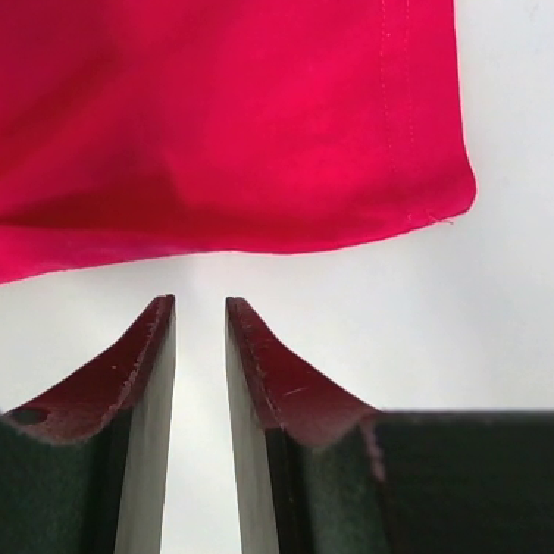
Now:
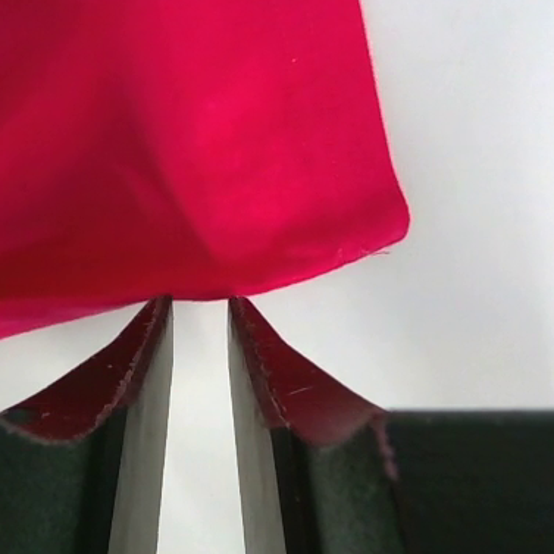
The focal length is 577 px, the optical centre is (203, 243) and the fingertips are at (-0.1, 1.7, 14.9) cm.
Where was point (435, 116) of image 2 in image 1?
[508, 100]
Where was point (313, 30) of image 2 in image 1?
[409, 8]
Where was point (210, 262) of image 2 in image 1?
[288, 216]
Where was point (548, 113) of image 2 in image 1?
out of view
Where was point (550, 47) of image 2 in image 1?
out of view
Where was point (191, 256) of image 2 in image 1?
[272, 209]
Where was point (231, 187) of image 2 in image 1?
[318, 146]
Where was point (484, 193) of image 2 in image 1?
[546, 176]
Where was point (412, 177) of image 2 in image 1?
[481, 154]
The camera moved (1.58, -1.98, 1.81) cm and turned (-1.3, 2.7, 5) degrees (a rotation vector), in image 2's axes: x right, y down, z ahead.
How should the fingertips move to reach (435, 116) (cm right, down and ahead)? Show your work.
Match in image 1: (508, 100)
Lens distortion: small
With the camera's turn undone = (508, 100) rotated by (1.3, -2.7, -5) degrees = (462, 65)
Disparity in y = 65 - 116 = -51 px
Pixels from centre = 65 - 243 = -178 px
Depth = (focal length · move down - pixels from centre · move ahead) / disparity = (577 · (-1.98) - (-178) · 1.81) / (-51) = (-1142.46 - (-322.18)) / (-51) = -820.28 / (-51) = 16.1 cm
Right of the camera = (x - centre x) · depth / focal length = (435 - 203) · 16.1 / 577 = 6.5 cm
Down from the camera = (y - centre y) · depth / focal length = (116 - 243) · 16.1 / 577 = -3.5 cm
Offset = (right, down, depth) - fingertips = (6.5, -3.5, 16.1) - (-0.1, 1.7, 14.9) = (6.6, -5.2, 1.2) cm
Would closing now pinch that exact spot? no
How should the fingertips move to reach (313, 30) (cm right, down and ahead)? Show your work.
Match in image 1: (409, 8)
Lens distortion: small
With the camera's turn undone = (409, 8) rotated by (1.3, -2.7, -5) degrees = (359, -20)
Disparity in y = -20 - 30 = -50 px
Pixels from centre = -20 - 243 = -263 px
Depth = (focal length · move down - pixels from centre · move ahead) / disparity = (577 · (-1.98) - (-263) · 1.81) / (-50) = (-1142.46 - (-476.03)) / (-50) = -666.43 / (-50) = 13.3 cm
Right of the camera = (x - centre x) · depth / focal length = (313 - 203) · 13.3 / 577 = 2.5 cm
Down from the camera = (y - centre y) · depth / focal length = (30 - 243) · 13.3 / 577 = -4.9 cm
Offset = (right, down, depth) - fingertips = (2.5, -4.9, 13.3) - (-0.1, 1.7, 14.9) = (2.6, -6.6, -1.6) cm
Would closing now pinch that exact spot? no
